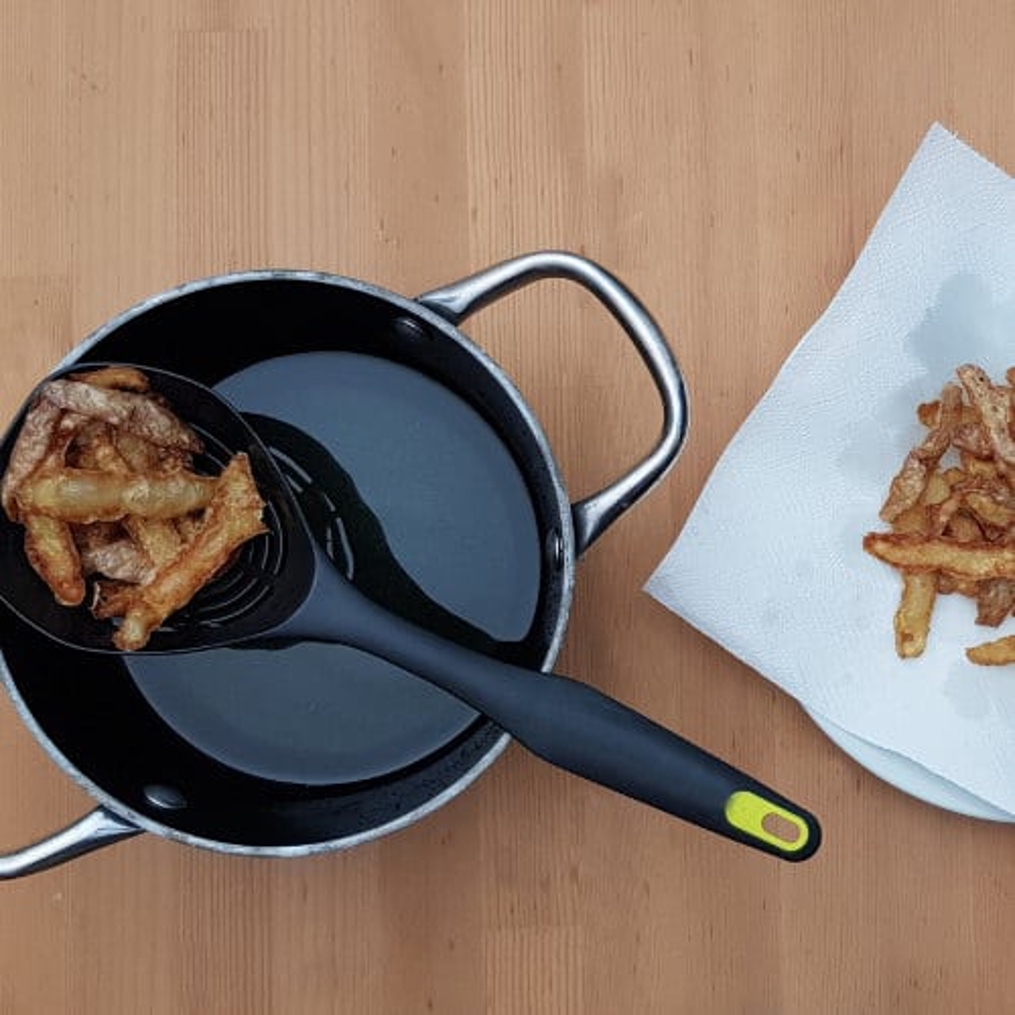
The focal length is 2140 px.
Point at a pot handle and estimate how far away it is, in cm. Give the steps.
Pixel: (630, 323)
Edge pixels: (516, 258), (658, 478)
Apparent span = sqrt((658 - 516)**2 + (478 - 258)**2) = 262 px
Real span ~ 9.0 cm
Depth = focal length * real span / apparent span = 2140 * 9.0 / 262 = 73.5 cm
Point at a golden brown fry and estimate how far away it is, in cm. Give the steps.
Pixel: (112, 494)
Edge pixels: (19, 496), (212, 492)
Apparent span = sqrt((212 - 19)**2 + (496 - 492)**2) = 193 px
Real span ~ 6.5 cm
Depth = focal length * real span / apparent span = 2140 * 6.5 / 193 = 72.1 cm
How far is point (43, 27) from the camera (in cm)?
86.1
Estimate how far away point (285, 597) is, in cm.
72.9
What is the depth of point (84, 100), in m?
0.859
